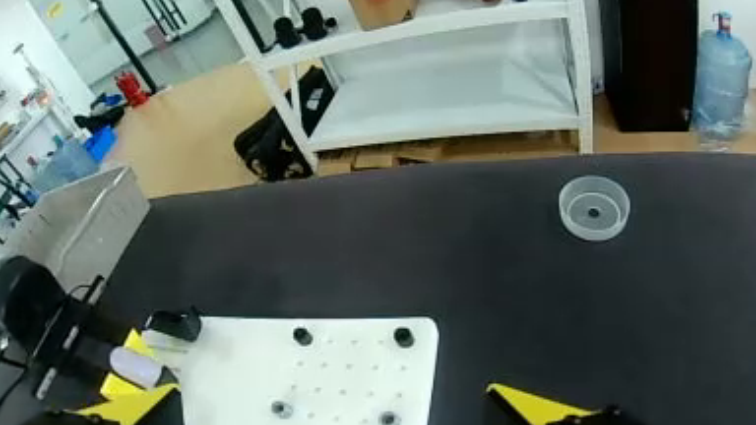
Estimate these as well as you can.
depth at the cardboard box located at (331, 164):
176.6cm.
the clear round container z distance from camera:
30.1cm.
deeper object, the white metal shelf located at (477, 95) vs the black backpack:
The black backpack.
